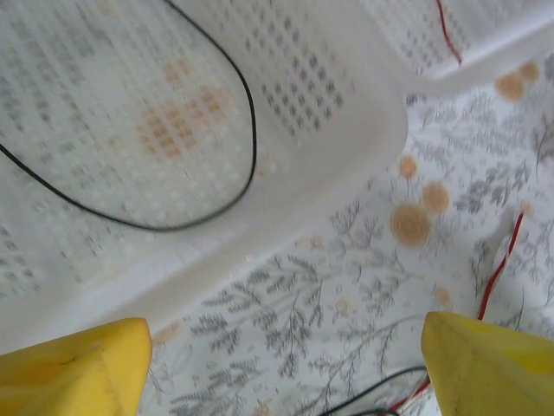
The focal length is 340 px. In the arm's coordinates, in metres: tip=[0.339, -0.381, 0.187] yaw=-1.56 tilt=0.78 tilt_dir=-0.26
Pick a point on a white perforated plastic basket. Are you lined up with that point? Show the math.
White perforated plastic basket: at (124, 107)
Spot straight below the gripper: (228, 318)
Offset right in the image: about -0.086 m
Offset up in the image: about 0.156 m
Image right, in the arm's axes = (cos(yaw), sin(yaw)) = (cos(-1.56), sin(-1.56)) = (0.011, -1.000)
Image up, in the arm's axes = (-sin(yaw), cos(yaw)) = (1.000, 0.011)
Move = offset right * image right + offset up * image up = -0.086 * (0.011, -1.000) + 0.156 * (1.000, 0.011) = (0.155, 0.088) m
Target = tip + move = (0.339, -0.381) + (0.155, 0.088) = (0.494, -0.293) m
Length of the move = sqrt(0.155^2 + 0.088^2) = 0.178 m
Lined up (within 0.02 m)? 0.178 >= 0.02, so no
